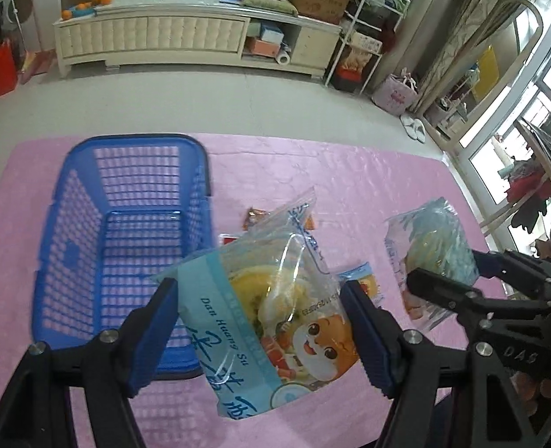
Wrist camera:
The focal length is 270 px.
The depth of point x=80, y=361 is 5.9 cm.
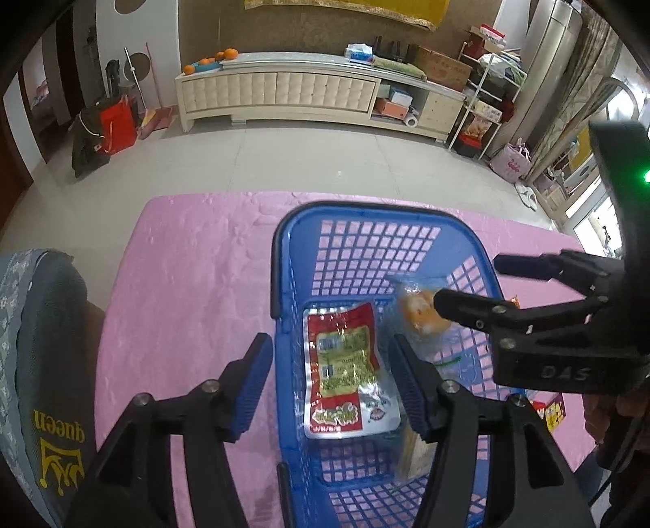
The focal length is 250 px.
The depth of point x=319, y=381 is 20.9 cm.
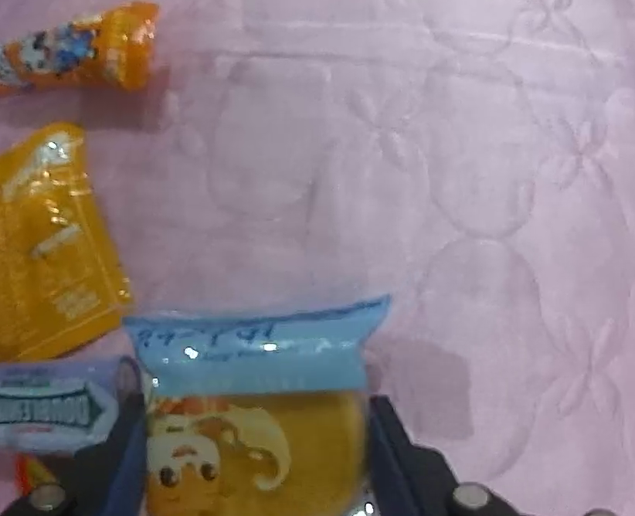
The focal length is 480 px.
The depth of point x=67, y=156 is 15.4 cm.
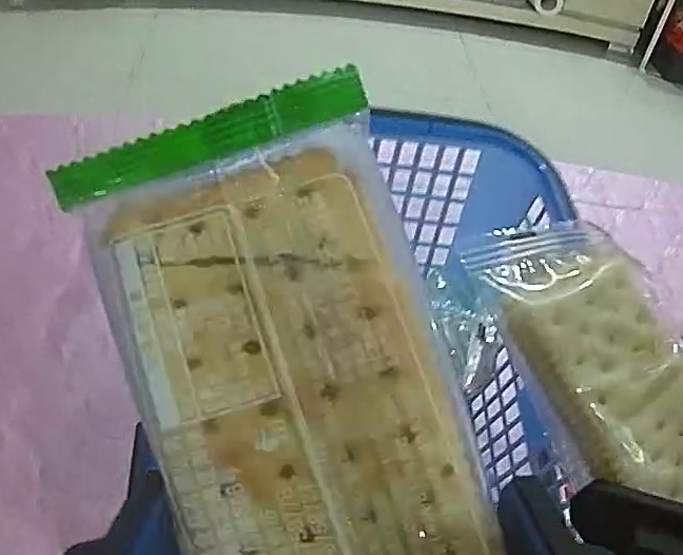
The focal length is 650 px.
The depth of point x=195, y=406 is 10.9 cm.
